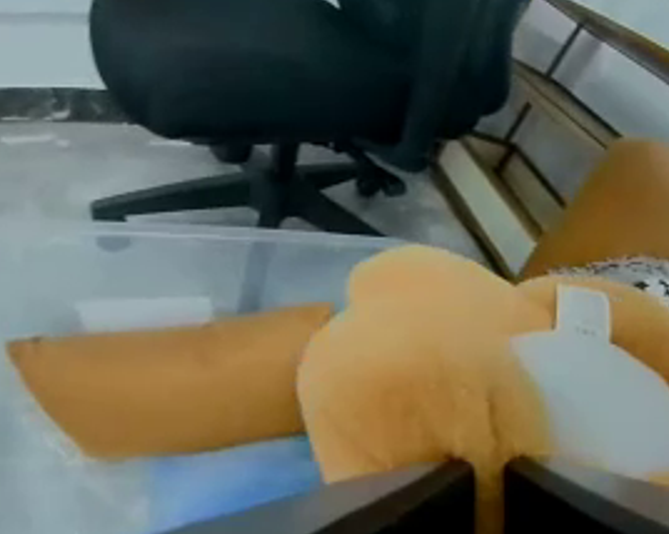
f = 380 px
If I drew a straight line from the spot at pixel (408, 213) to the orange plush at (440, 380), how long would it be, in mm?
954 mm
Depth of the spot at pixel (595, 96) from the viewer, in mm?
881 mm
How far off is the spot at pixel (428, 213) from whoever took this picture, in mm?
1043 mm
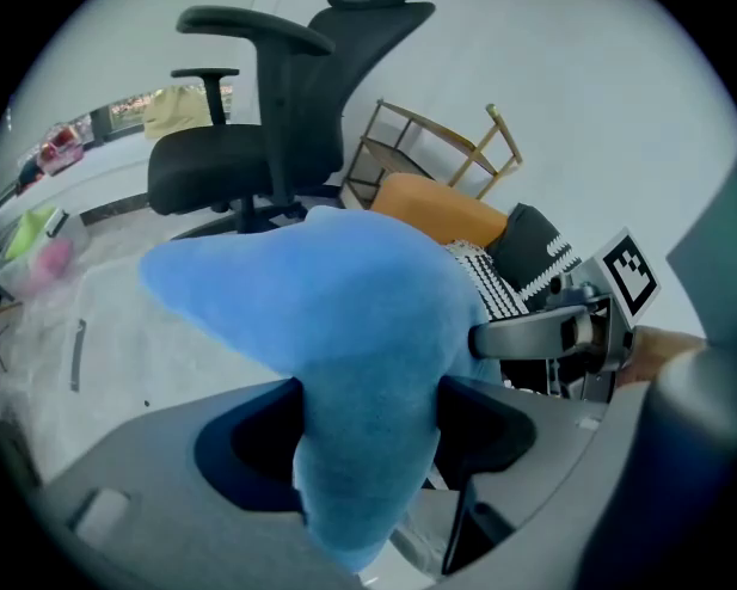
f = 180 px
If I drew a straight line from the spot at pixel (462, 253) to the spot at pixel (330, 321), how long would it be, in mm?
503 mm
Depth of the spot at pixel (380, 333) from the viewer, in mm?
73 mm
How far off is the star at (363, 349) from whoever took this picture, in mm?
70 mm
